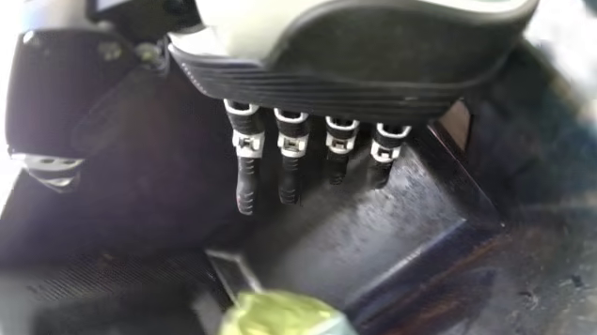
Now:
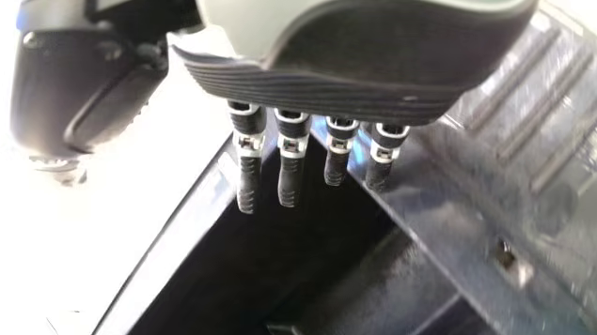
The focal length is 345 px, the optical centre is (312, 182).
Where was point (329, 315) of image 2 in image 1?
[283, 244]
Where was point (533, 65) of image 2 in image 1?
out of view
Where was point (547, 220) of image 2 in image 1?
out of view
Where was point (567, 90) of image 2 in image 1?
out of view
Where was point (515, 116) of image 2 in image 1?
out of view
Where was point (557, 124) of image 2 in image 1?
out of view
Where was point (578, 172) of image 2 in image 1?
out of view
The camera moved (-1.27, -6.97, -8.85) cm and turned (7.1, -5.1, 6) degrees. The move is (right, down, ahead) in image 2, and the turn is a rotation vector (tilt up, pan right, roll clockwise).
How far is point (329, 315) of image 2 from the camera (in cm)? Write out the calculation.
Same point in image 1: (283, 244)
Lens distortion: too large to triangulate
Depth: about 47.1 cm
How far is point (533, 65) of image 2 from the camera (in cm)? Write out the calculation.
Same point in image 1: out of view, so can't triangulate
Depth: about 12.3 cm
